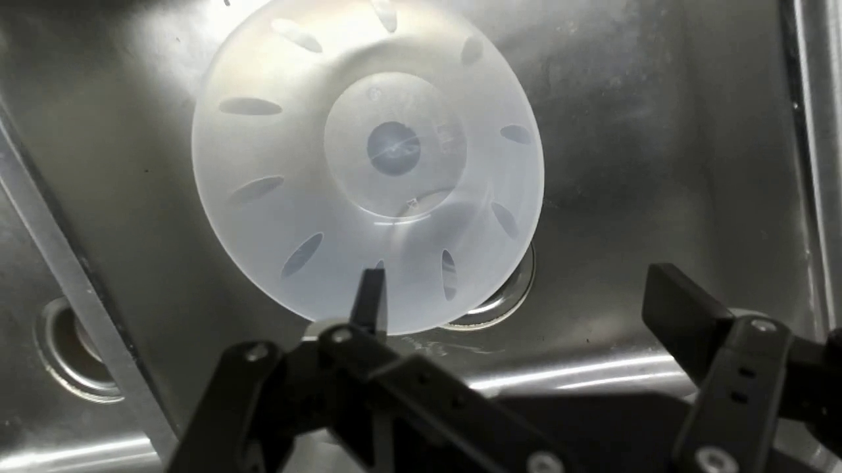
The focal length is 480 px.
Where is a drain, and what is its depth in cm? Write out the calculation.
Location: (71, 359)
Edges: (44, 309), (95, 401)
Size in pixels = √((95 − 44)² + (401 − 309)²) = 105 px
Physical size ≈ 10.3 cm
Distance = focal length × physical size ÷ size in pixels = 480 × 10.3 ÷ 105 = 47.1 cm
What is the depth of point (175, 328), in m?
0.318
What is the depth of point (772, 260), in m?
0.229
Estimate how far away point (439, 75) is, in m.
0.297
